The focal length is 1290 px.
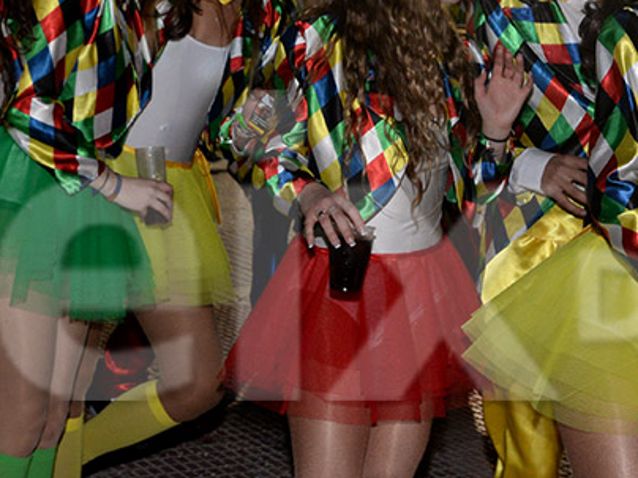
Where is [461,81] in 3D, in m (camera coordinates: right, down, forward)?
(0.39, -0.43, 3.52)

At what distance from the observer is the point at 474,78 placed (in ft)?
11.9

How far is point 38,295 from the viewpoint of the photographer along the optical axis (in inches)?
136

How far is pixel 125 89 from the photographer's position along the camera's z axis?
372cm

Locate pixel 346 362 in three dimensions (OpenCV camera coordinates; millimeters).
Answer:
(69, 300, 3195)

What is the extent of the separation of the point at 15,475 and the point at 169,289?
0.69 metres

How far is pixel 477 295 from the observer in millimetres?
3456

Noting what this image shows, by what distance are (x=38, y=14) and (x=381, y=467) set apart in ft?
4.98

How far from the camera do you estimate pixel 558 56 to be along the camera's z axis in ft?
12.4

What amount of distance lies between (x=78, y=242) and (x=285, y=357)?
697 millimetres

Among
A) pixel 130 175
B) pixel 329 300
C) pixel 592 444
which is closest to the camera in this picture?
pixel 592 444

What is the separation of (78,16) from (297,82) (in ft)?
2.12

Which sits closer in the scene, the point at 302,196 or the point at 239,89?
the point at 302,196

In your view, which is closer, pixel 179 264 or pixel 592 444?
pixel 592 444

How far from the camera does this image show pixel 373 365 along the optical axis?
10.5ft

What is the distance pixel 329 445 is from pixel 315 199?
0.60m

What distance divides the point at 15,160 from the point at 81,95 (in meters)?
0.25

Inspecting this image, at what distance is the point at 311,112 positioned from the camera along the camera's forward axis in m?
3.37

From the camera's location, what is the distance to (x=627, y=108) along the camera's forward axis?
2.67 meters

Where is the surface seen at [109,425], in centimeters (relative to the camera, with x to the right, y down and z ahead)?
(-67, 60, 429)

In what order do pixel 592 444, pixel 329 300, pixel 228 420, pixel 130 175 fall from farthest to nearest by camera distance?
pixel 228 420 → pixel 130 175 → pixel 329 300 → pixel 592 444

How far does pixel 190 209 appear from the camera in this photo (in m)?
4.11

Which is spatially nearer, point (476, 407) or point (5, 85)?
point (5, 85)
